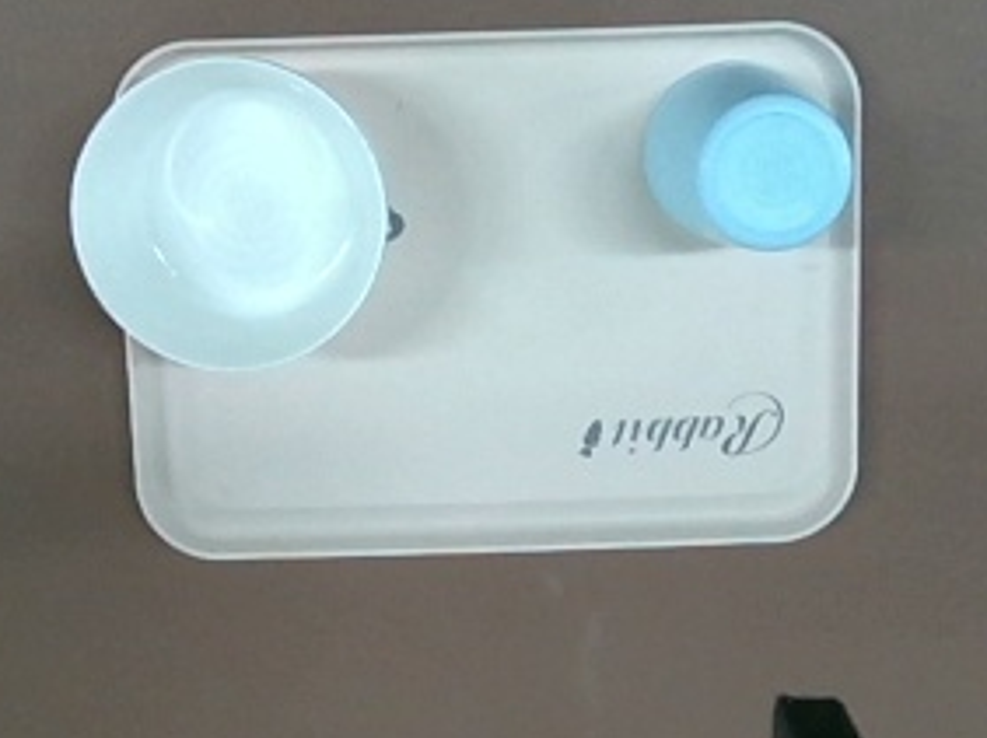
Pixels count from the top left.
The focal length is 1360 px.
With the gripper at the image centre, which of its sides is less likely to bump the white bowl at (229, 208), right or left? right
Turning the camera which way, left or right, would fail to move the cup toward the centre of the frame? left
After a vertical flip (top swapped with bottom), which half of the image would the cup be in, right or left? right
